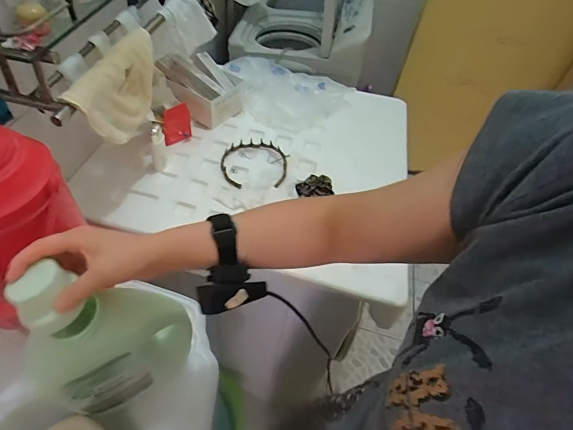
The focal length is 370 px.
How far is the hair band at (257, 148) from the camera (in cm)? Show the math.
Edges: (219, 165), (287, 165)
Physical size ~ 15.0 cm
Size in pixels = 287 - 219 = 68 px
Depth = focal length * physical size / size in pixels = 370 * 15.0 / 68 = 81.6 cm
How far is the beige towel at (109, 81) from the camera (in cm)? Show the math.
Edges: (146, 30), (70, 106)
Physical size ~ 18.2 cm
Size in pixels = sqrt((146 - 70)**2 + (106 - 30)**2) = 107 px
Depth = focal length * physical size / size in pixels = 370 * 18.2 / 107 = 62.9 cm
